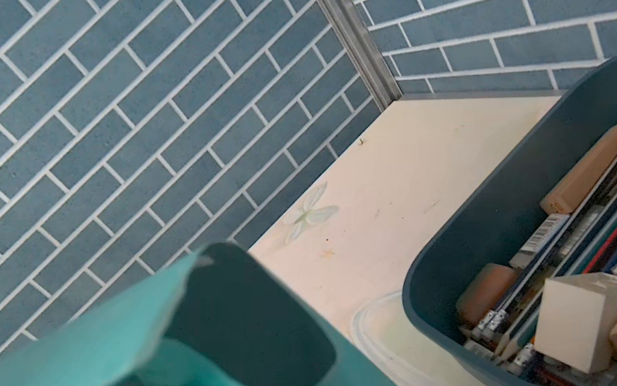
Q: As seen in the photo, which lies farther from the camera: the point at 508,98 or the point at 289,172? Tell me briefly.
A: Farther: the point at 289,172
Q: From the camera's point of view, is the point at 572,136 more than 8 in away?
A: Yes.
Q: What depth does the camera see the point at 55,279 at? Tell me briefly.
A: The camera is 26.3 in from the point at 55,279.
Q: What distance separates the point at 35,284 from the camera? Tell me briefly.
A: I'd say 25.9 in.
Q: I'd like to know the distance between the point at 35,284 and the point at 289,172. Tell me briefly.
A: About 16.7 in.
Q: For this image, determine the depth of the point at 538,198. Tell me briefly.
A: Close to 13.6 in.
